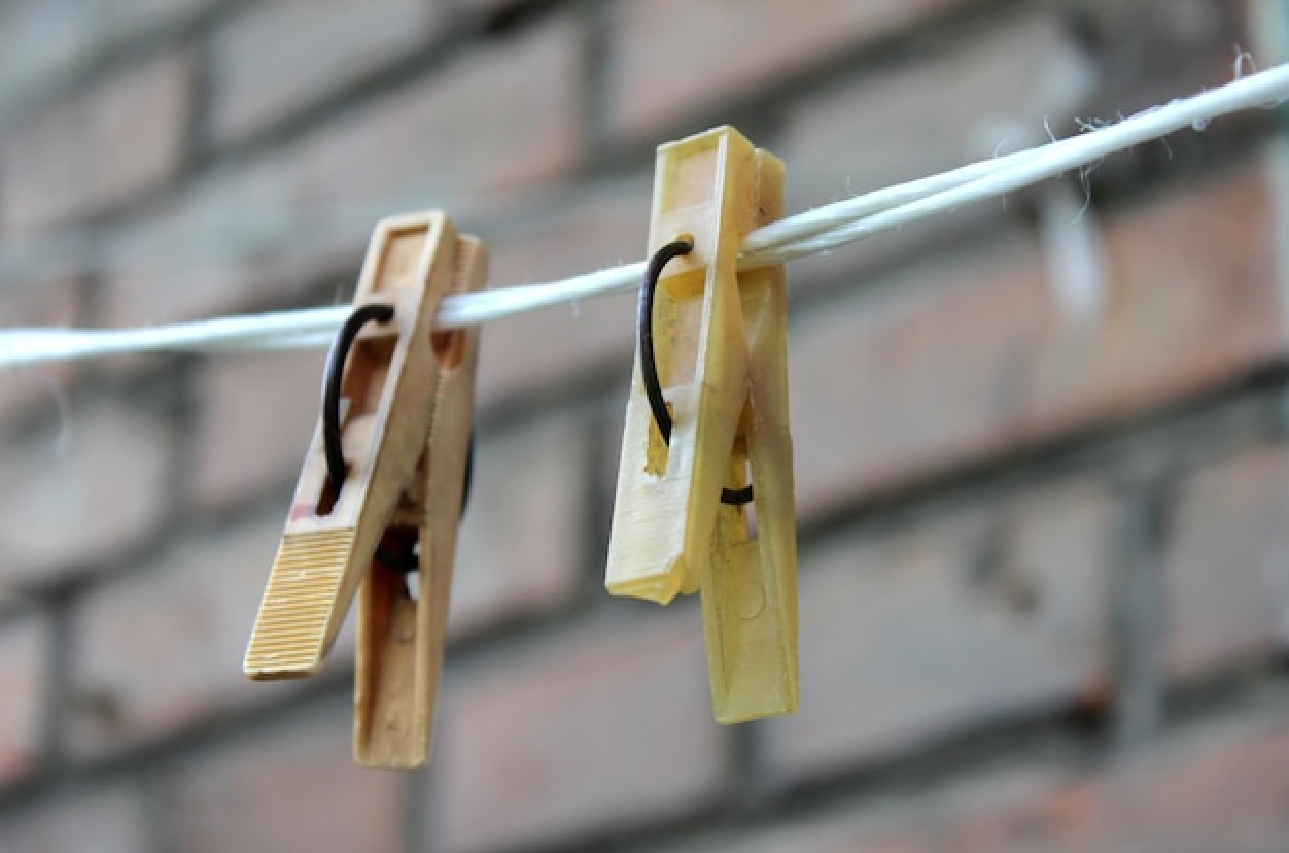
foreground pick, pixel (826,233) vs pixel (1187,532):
pixel (826,233)
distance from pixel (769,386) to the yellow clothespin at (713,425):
15 mm
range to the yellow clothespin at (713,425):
298 mm
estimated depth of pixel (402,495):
324 mm
